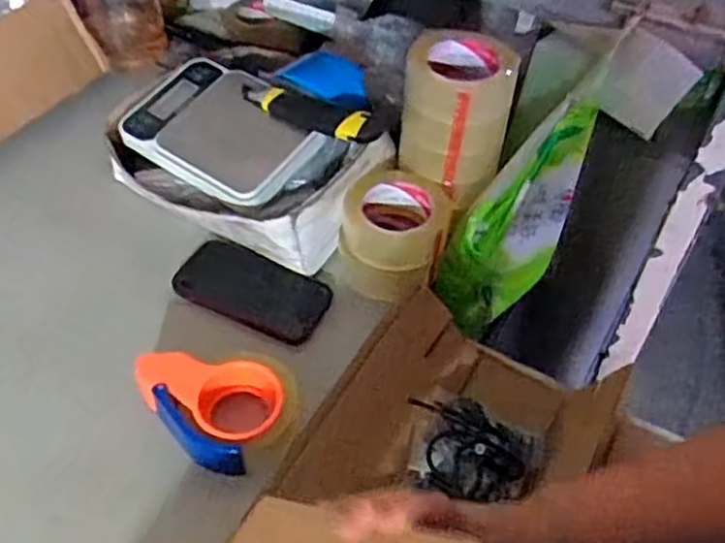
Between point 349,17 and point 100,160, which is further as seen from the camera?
point 349,17

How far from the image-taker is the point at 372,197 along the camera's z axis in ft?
2.695

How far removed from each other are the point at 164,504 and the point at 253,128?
0.407 meters

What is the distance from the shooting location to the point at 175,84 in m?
0.858

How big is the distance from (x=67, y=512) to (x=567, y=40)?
64.8 centimetres

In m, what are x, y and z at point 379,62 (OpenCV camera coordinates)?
(0.024, -0.300, 1.054)

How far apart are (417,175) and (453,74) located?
0.118 metres

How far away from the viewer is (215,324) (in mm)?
773

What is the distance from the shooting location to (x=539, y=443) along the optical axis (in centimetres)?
70.7

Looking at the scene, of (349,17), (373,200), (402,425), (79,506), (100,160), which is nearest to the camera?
(79,506)

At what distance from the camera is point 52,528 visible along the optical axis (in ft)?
2.038

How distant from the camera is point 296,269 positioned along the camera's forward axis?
80.2 cm

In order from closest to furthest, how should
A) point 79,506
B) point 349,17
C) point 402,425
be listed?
point 79,506 → point 402,425 → point 349,17

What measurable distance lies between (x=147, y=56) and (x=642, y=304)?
793mm

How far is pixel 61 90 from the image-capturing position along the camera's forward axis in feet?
3.415

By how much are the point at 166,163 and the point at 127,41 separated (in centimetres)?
37.6

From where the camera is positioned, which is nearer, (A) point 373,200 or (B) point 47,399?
(B) point 47,399

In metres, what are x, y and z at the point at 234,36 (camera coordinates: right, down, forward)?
(-0.203, -0.372, 1.162)

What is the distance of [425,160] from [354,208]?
99 millimetres

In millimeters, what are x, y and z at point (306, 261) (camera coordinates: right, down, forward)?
(-60, -11, 789)

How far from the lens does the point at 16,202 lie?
2.740ft

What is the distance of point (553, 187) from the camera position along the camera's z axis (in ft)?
2.689

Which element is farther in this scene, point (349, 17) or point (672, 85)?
point (349, 17)
